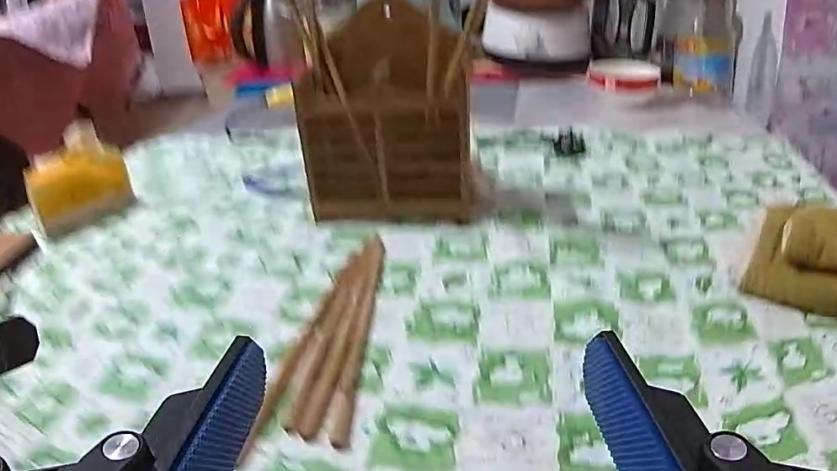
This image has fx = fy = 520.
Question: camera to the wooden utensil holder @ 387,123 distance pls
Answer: 0.424 metres.

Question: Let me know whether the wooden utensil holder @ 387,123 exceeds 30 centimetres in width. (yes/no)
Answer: No.

